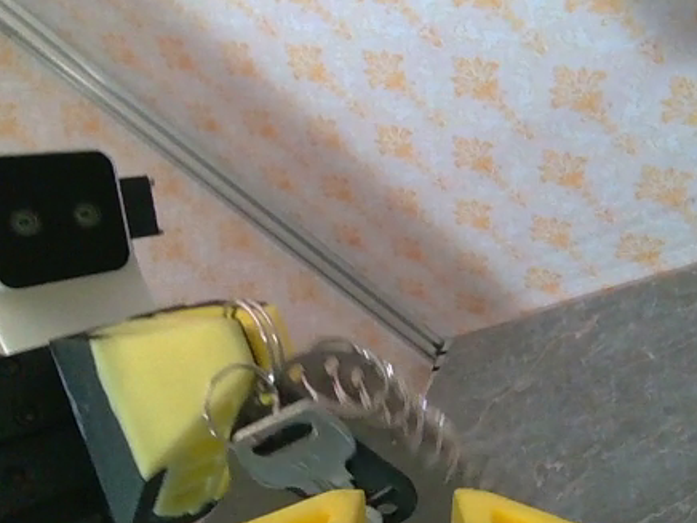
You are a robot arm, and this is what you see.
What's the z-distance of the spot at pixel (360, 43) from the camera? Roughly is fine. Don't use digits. Sixty-one centimetres.
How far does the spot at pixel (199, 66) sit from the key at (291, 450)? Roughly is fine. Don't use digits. Sixty-nine centimetres.
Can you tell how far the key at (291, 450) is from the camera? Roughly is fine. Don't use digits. Fourteen centimetres.
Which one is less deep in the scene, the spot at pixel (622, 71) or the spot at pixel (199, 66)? The spot at pixel (622, 71).
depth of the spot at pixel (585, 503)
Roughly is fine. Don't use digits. Fifty-two centimetres.
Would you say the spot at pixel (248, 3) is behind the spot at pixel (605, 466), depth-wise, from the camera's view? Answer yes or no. Yes.
